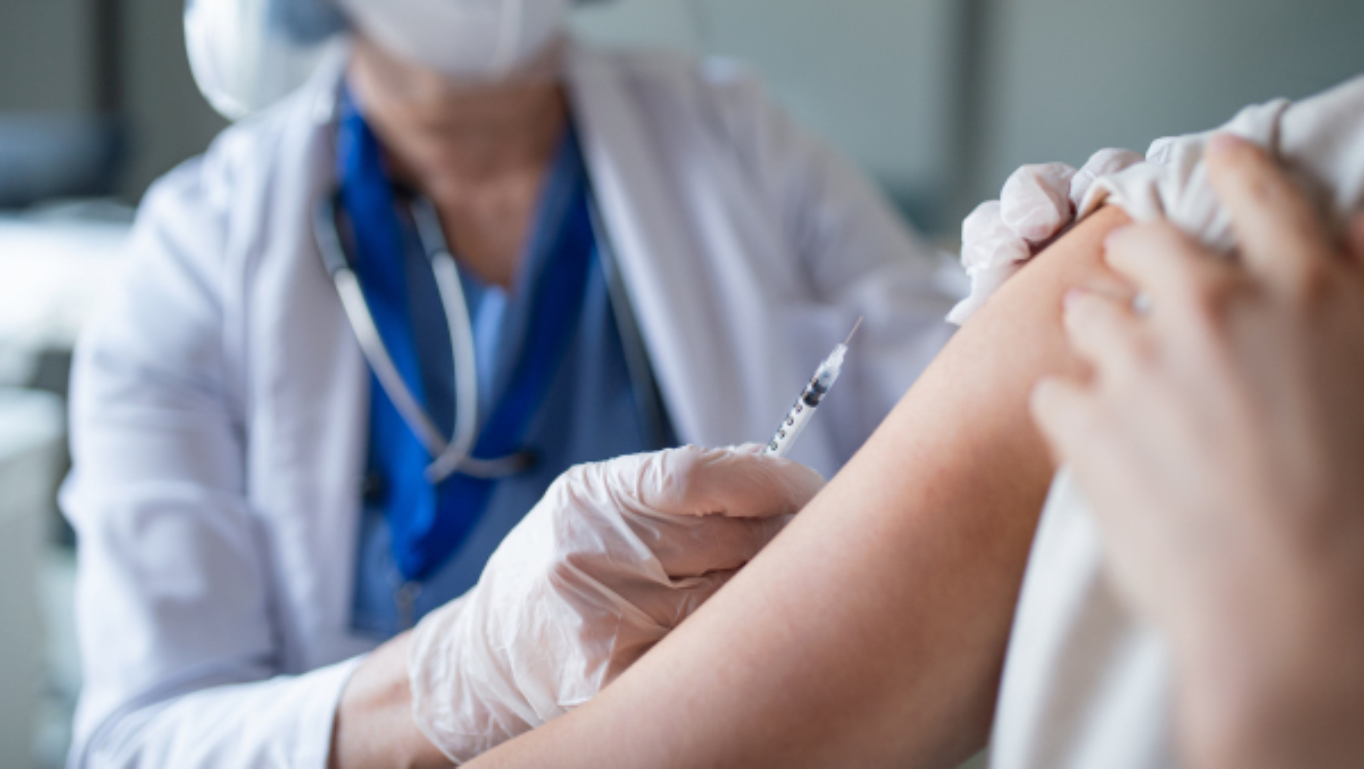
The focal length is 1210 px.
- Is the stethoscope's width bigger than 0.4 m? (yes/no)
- no
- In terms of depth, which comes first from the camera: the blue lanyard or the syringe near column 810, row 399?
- the syringe
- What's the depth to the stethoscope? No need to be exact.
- 0.67 m
